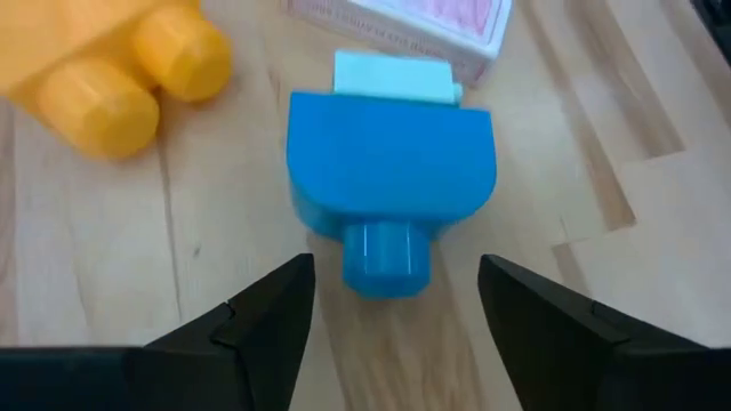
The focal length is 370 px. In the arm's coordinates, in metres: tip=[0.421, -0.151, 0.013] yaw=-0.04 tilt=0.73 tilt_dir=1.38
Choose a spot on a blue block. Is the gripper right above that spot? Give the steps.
Blue block: pixel (388, 171)
Where the gripper would land: (402, 273)
Offset right in the image: about -0.006 m
Offset up in the image: about 0.026 m
Image right, in the arm's axes = (cos(yaw), sin(yaw)) = (cos(-0.04), sin(-0.04)) = (0.999, -0.040)
Image up, in the arm's axes = (-sin(yaw), cos(yaw)) = (0.040, 0.999)
Move = offset right * image right + offset up * image up = -0.006 * (0.999, -0.040) + 0.026 * (0.040, 0.999) = (-0.005, 0.026) m
Target = tip + move = (0.421, -0.151) + (-0.005, 0.026) = (0.416, -0.125) m
Length of the move = sqrt((-0.005)^2 + 0.026^2) = 0.026 m
Lined up (within 0.02 m)? 0.026 >= 0.02, so no
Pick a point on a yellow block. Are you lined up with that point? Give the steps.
Yellow block: pixel (109, 69)
Where the gripper would land: (402, 273)
Offset right in the image: about -0.088 m
Offset up in the image: about 0.056 m
Image right, in the arm's axes = (cos(yaw), sin(yaw)) = (cos(-0.04), sin(-0.04)) = (0.999, -0.040)
Image up, in the arm's axes = (-sin(yaw), cos(yaw)) = (0.040, 0.999)
Move = offset right * image right + offset up * image up = -0.088 * (0.999, -0.040) + 0.056 * (0.040, 0.999) = (-0.086, 0.059) m
Target = tip + move = (0.421, -0.151) + (-0.086, 0.059) = (0.335, -0.092) m
Length of the move = sqrt((-0.086)^2 + 0.059^2) = 0.104 m
Lined up (within 0.02 m)? 0.104 >= 0.02, so no
